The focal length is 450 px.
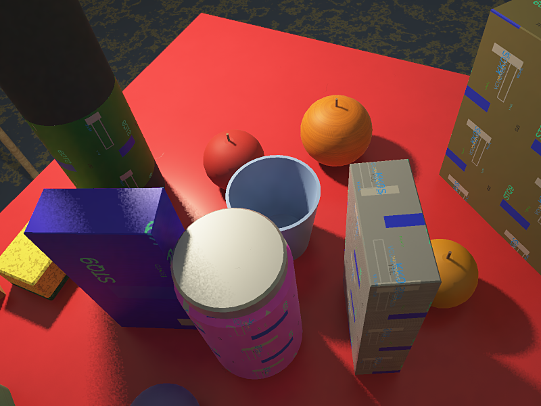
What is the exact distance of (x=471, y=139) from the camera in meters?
0.426

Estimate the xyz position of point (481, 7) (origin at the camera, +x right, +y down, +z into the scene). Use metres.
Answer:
(1.032, -0.952, 2.204)

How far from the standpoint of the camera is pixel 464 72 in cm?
195.5

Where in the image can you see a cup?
(278, 195)

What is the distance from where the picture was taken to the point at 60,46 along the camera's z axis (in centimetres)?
33.9

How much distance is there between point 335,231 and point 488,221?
0.154 m

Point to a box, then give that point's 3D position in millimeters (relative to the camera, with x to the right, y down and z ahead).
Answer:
(386, 265), at (64, 35, 250)

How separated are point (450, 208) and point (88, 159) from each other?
0.366m

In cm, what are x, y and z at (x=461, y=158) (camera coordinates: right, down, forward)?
(19.2, -4.4, 45.3)

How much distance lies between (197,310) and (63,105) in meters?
0.210

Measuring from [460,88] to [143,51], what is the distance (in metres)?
2.027

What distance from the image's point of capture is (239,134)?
48.6 centimetres

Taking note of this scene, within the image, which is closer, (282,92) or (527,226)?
(527,226)

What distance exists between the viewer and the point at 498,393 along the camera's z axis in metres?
0.370

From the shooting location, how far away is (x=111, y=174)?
0.445m

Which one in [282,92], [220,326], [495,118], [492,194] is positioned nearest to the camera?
[220,326]

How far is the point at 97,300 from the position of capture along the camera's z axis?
0.384 meters

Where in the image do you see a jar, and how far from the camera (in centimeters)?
[240, 290], 28.1 centimeters

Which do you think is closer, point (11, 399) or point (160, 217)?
point (160, 217)

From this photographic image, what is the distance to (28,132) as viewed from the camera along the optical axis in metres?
2.025
